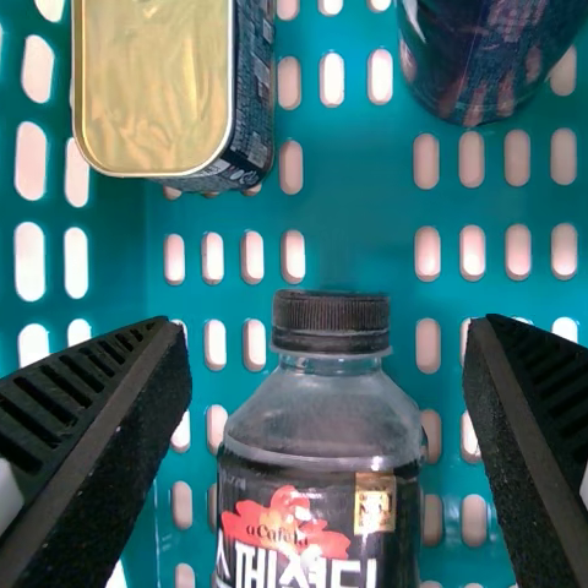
Find the distance between the black cap and the camera. Report lengths in cm.
14.5 centimetres.
How wide does the hand have to open to take the black cap (cm)?
1.8 centimetres.
Work out how long the black cap is. Report lengths in cm.
3.7 centimetres.
